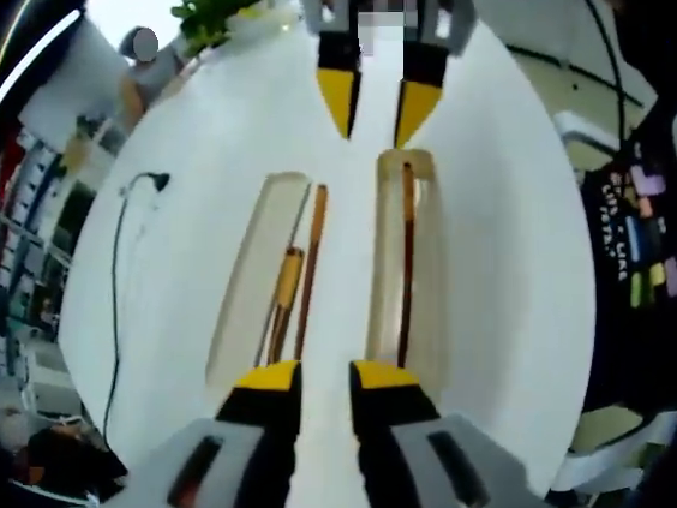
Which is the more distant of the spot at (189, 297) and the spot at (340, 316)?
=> the spot at (189, 297)
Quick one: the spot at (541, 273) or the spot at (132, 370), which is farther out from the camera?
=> the spot at (132, 370)
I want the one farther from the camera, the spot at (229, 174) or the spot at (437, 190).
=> the spot at (229, 174)
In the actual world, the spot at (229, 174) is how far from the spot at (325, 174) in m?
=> 0.142 m
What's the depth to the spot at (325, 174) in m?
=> 0.249 m
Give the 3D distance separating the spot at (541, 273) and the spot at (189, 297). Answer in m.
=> 0.349 m
